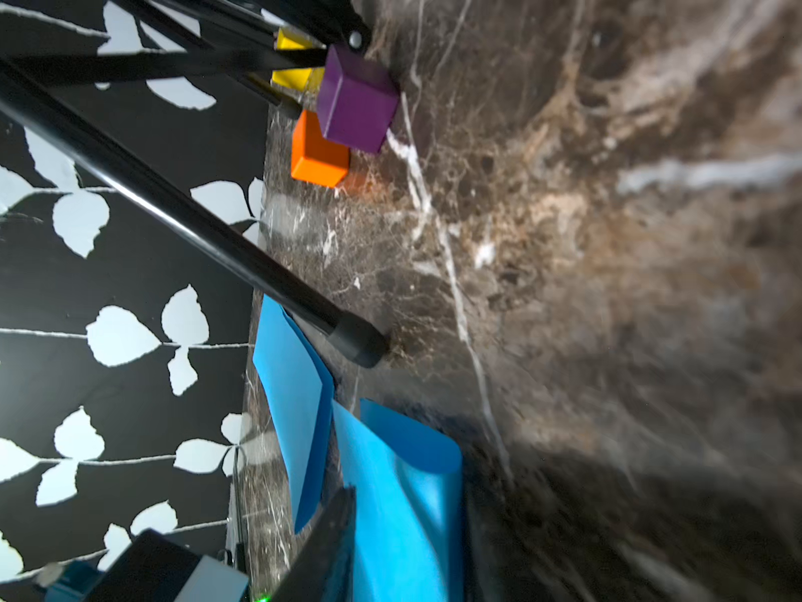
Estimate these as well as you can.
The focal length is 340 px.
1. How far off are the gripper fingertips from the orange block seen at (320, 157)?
7.0 inches
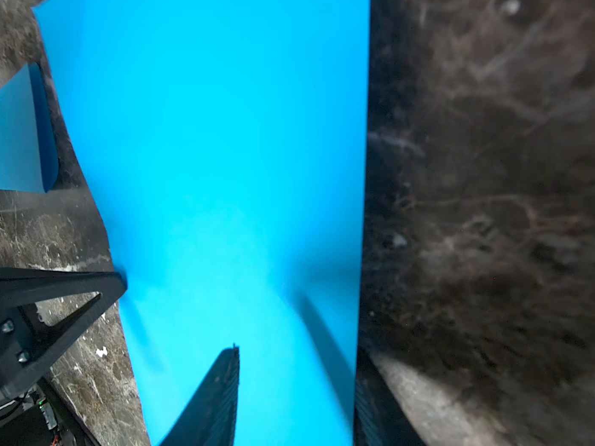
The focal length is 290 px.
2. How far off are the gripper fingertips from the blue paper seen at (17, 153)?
13.9 inches
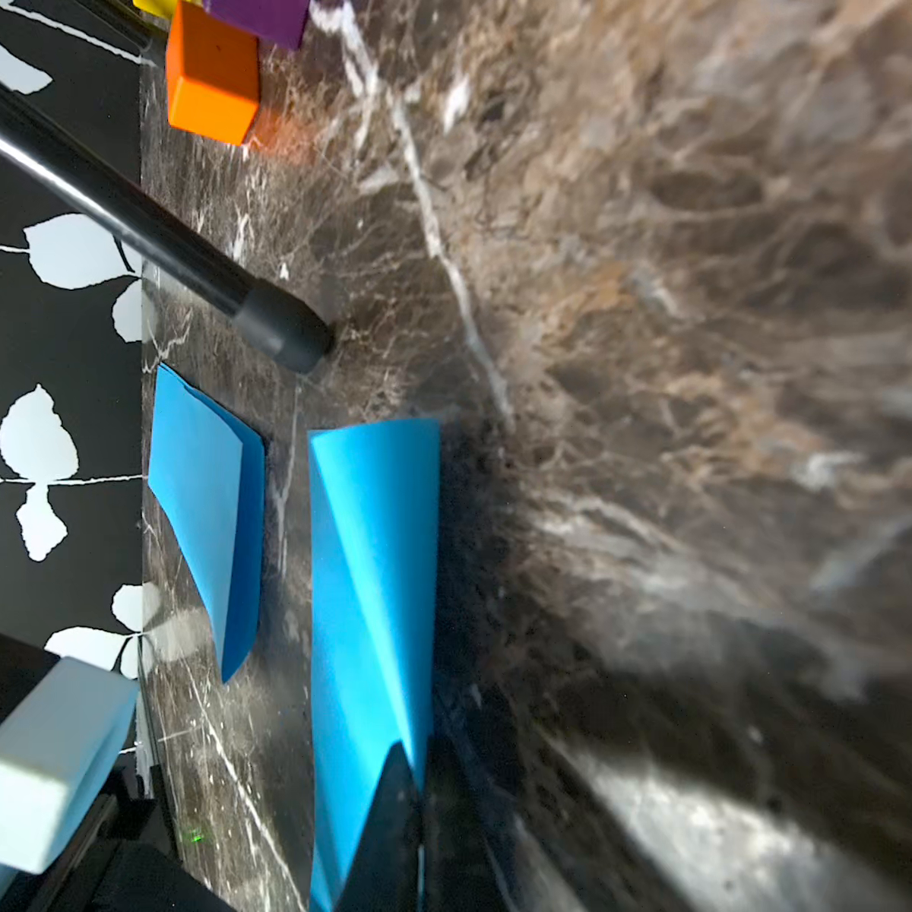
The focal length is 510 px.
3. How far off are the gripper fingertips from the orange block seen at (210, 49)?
9.0 inches
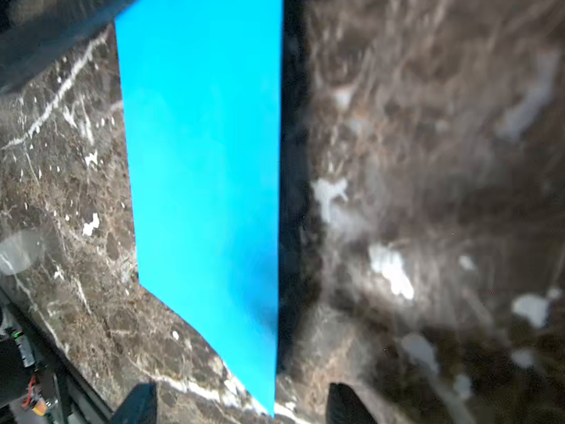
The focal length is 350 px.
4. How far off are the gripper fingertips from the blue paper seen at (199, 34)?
4.1 inches
